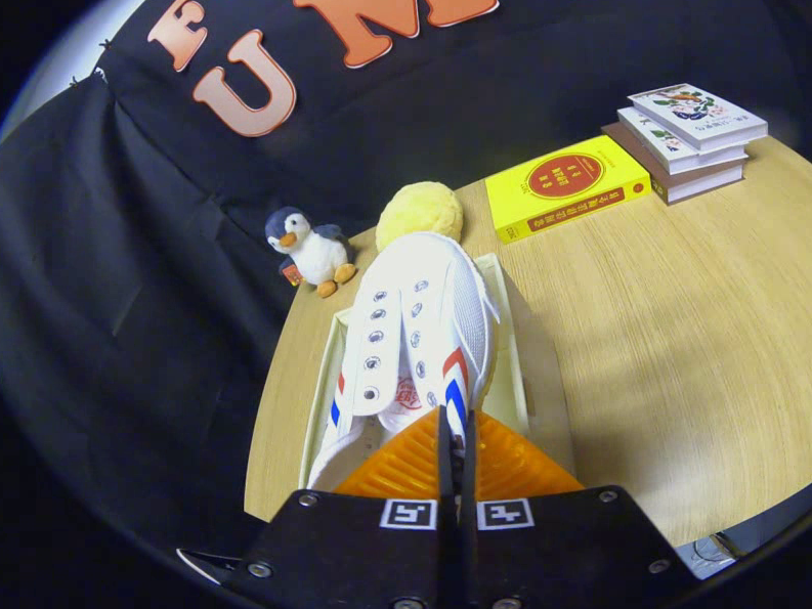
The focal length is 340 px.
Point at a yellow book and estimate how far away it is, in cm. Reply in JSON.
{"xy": [565, 189], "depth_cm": 52.0}
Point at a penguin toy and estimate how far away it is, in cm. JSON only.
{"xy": [312, 251], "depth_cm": 66.2}
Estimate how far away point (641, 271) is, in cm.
39.0
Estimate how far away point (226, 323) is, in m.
0.914
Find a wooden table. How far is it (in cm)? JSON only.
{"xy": [712, 343], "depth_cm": 27.8}
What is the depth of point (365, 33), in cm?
53.8
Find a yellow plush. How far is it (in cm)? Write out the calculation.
Location: (420, 212)
Edges: (379, 220), (463, 208)
Apparent size = √((463 − 379)² + (220 − 208)²) = 85 px
True size ≈ 14.9 cm
Depth = focal length × true size / apparent size = 340 × 14.9 / 85 = 59.6 cm
